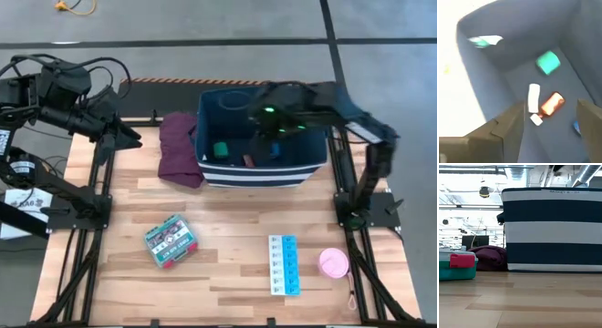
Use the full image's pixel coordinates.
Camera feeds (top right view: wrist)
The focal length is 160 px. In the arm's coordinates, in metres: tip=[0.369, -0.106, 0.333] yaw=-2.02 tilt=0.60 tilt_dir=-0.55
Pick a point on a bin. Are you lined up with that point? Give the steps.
Bin: at (592, 48)
Where the gripper would land if it went straight down: (531, 113)
Error right in the image ~ 0.141 m
Error up in the image ~ 0.148 m
Image right, in the arm's axes = (cos(yaw), sin(yaw)) = (cos(-2.02), sin(-2.02)) = (-0.434, -0.901)
Image up, in the arm's axes = (-sin(yaw), cos(yaw)) = (0.901, -0.434)
Move = error right * image right + error up * image up = 0.141 * (-0.434, -0.901) + 0.148 * (0.901, -0.434) = (0.072, -0.191) m
Goal = tip + move = (0.369, -0.106) + (0.072, -0.191) = (0.441, -0.297) m
Distance to move = sqrt(0.072**2 + (-0.191)**2) = 0.204 m
Lined up (within 0.02 m)? 0.204 >= 0.02, so no
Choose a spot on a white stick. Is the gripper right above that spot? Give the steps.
White stick: at (533, 97)
Where the gripper would land if it went straight down: (531, 113)
Error right in the image ~ 0.007 m
Error up in the image ~ 0.045 m
Image right, in the arm's axes = (cos(yaw), sin(yaw)) = (cos(-2.02), sin(-2.02)) = (-0.434, -0.901)
Image up, in the arm's axes = (-sin(yaw), cos(yaw)) = (0.901, -0.434)
Move = error right * image right + error up * image up = 0.007 * (-0.434, -0.901) + 0.045 * (0.901, -0.434) = (0.038, -0.026) m
Goal = tip + move = (0.369, -0.106) + (0.038, -0.026) = (0.407, -0.132) m
Distance to move = sqrt(0.038**2 + (-0.026)**2) = 0.046 m
Lined up (within 0.02 m)? 0.046 >= 0.02, so no
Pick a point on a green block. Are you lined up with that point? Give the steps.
Green block: at (548, 62)
Where the gripper would land if it went straight down: (531, 113)
Error right in the image ~ 0.048 m
Error up in the image ~ 0.138 m
Image right, in the arm's axes = (cos(yaw), sin(yaw)) = (cos(-2.02), sin(-2.02)) = (-0.434, -0.901)
Image up, in the arm's axes = (-sin(yaw), cos(yaw)) = (0.901, -0.434)
Move = error right * image right + error up * image up = 0.048 * (-0.434, -0.901) + 0.138 * (0.901, -0.434) = (0.104, -0.103) m
Goal = tip + move = (0.369, -0.106) + (0.104, -0.103) = (0.473, -0.209) m
Distance to move = sqrt(0.104**2 + (-0.103)**2) = 0.146 m
Lined up (within 0.02 m)? 0.146 >= 0.02, so no
